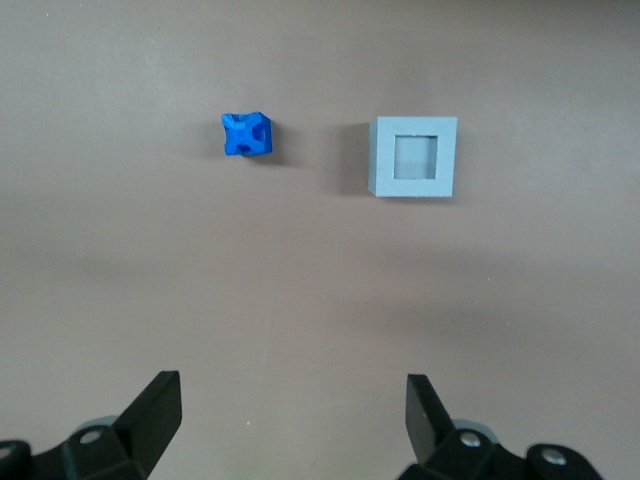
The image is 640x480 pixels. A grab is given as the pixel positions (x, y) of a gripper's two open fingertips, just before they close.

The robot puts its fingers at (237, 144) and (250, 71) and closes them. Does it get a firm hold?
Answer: No

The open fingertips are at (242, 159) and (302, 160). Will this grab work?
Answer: No

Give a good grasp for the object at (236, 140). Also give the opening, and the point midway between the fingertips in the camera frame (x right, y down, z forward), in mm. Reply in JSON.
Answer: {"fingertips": [[218, 135], [275, 134]], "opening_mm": 67, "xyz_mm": [-91, -124, 452]}

